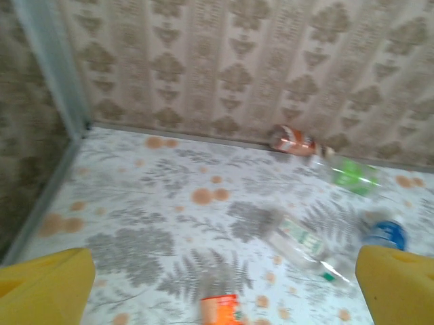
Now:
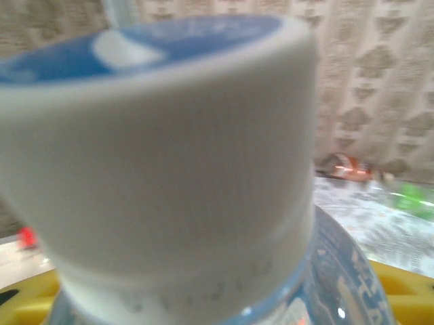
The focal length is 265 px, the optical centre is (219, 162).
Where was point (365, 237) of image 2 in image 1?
[305, 215]
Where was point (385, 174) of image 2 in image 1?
[326, 148]
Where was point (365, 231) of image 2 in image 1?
[305, 208]
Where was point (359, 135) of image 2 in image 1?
[305, 107]
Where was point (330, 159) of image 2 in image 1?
[275, 131]
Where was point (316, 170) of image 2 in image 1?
[259, 143]
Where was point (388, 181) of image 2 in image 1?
[329, 156]
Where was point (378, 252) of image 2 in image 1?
[315, 231]
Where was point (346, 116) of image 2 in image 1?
[295, 84]
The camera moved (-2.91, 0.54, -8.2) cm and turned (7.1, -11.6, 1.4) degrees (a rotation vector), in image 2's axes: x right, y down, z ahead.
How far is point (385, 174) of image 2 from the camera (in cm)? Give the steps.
Same point in image 1: (326, 148)
Lens distortion: small
Corrected for the turn = (326, 148) rotated by (-7.1, 11.6, -1.4) degrees = (395, 178)
Disparity in x = 395 - 385 = 10 px
Pixels from centre = 395 - 219 = 176 px
Depth = (focal length * move right - pixels from centre * move ahead) / disparity = (265 * (-2.91) - 176 * (-8.2)) / 10 = (-771.15 - (-1443.2)) / 10 = 672.05 / 10 = 67.2 cm
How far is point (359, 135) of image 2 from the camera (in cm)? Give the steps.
Same point in image 1: (305, 107)
Lens distortion: small
Corrected for the turn = (305, 107) rotated by (-7.1, 11.6, -1.4) degrees = (366, 134)
Disparity in x = 366 - 359 = 7 px, too small to triangulate
Depth by eye: about 63.3 cm
